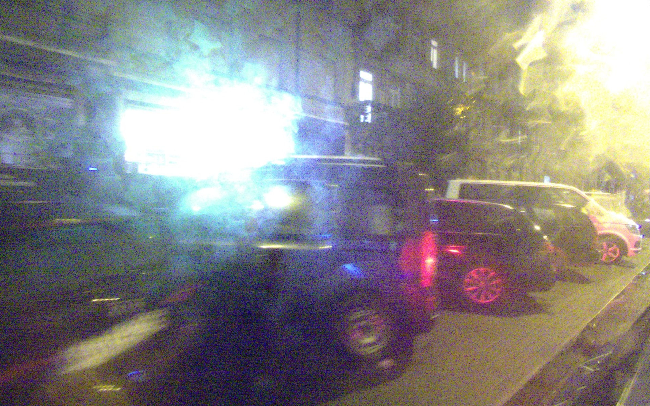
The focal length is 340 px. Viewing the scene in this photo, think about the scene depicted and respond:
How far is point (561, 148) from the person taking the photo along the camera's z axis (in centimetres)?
3743

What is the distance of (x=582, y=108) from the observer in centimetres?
4125

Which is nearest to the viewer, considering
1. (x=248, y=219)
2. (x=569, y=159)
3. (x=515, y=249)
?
(x=248, y=219)

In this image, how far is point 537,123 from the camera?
31.3 m

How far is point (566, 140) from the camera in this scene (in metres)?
37.8

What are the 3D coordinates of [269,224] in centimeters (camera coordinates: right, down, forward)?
(-52, 25, 338)

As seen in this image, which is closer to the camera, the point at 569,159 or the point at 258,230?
the point at 258,230

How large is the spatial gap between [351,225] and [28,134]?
30.5ft

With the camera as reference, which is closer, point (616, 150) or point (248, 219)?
point (248, 219)

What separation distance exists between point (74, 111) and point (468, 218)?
32.7 ft

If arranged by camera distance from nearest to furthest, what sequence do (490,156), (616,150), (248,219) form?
(248,219) < (490,156) < (616,150)

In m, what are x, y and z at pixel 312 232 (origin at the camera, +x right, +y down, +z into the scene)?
(-0.08, 0.33, 3.36)

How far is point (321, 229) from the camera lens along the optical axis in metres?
3.25

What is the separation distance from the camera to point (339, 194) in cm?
316

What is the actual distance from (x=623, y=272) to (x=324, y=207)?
7.60m

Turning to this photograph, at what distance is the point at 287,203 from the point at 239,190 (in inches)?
18.5

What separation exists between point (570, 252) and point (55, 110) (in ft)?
59.5

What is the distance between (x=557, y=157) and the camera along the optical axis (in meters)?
32.0

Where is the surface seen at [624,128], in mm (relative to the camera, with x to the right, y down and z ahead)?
(27986, -6253, 30954)

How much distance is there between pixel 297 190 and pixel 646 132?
135ft

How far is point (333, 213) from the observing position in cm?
316

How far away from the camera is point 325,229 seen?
3188 millimetres

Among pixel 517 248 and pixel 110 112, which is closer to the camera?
pixel 517 248
